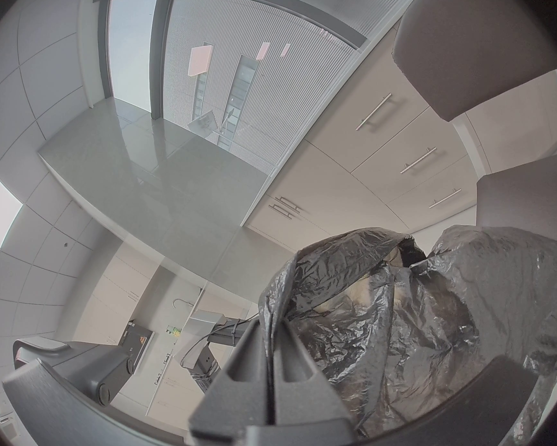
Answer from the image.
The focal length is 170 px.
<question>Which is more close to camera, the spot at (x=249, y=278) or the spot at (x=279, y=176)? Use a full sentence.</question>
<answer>From the camera's viewpoint, the closer of the spot at (x=249, y=278) and the spot at (x=279, y=176) is the spot at (x=279, y=176).</answer>
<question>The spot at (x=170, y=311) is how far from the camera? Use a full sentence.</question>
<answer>The camera sees the spot at (x=170, y=311) at a depth of 1.997 metres.</answer>
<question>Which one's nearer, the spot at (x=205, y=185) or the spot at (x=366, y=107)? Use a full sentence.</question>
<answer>In the depth comparison of the spot at (x=205, y=185) and the spot at (x=366, y=107), the closer one is the spot at (x=366, y=107).</answer>
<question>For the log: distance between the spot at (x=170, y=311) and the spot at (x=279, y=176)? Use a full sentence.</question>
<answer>The distance separating the spot at (x=170, y=311) and the spot at (x=279, y=176) is roughly 2.544 metres.</answer>
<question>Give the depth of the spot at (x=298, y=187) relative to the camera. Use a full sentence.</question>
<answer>Looking through the camera, the spot at (x=298, y=187) is about 0.754 metres away.</answer>
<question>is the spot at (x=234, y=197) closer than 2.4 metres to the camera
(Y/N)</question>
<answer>Y.</answer>
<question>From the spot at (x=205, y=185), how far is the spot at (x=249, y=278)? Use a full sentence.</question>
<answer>distance from the spot at (x=205, y=185) to the spot at (x=249, y=278) is roughly 0.750 metres</answer>
